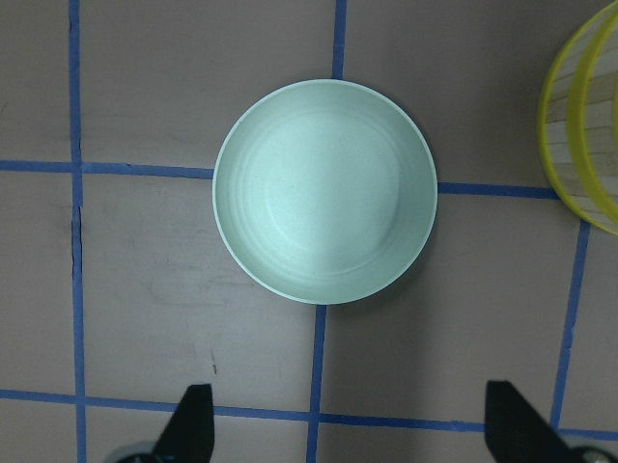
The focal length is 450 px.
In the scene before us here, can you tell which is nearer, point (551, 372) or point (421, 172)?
point (421, 172)

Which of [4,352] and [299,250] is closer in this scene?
[299,250]

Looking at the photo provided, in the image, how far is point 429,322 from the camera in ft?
1.426

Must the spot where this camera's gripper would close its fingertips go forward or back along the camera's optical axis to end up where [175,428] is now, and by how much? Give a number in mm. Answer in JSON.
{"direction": "back", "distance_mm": 42}

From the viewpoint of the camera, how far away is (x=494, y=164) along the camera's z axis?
1.346 feet

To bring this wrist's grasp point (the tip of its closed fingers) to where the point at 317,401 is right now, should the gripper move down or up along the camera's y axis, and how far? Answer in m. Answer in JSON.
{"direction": "down", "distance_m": 0.115}

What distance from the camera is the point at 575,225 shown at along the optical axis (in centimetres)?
41.6

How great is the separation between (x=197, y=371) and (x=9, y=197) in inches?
9.84

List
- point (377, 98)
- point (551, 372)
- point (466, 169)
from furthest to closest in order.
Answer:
1. point (551, 372)
2. point (466, 169)
3. point (377, 98)

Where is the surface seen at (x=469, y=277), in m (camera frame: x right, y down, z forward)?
(0.149, 0.045, 0.427)

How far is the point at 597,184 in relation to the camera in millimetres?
327

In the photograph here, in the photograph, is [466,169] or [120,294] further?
[120,294]

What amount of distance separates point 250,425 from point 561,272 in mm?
342

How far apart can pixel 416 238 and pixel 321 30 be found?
0.674ft

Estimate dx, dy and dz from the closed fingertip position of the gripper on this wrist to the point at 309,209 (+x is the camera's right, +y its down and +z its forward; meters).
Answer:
(-0.015, -0.078, 0.259)

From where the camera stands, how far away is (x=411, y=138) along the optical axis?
1.288 ft

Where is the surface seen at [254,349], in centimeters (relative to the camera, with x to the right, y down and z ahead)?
(-5.9, 11.9, 44.5)

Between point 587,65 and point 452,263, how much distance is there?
0.195m

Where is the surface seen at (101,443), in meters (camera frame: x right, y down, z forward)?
(-0.221, 0.223, 0.466)

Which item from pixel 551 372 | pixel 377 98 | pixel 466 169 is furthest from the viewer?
pixel 551 372

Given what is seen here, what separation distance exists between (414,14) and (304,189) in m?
0.183

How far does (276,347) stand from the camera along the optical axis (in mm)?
444

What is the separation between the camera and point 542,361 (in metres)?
0.437

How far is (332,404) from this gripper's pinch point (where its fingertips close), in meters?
0.314

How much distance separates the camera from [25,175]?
42.7 centimetres

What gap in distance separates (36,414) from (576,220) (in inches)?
22.57

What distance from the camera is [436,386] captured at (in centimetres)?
44.4
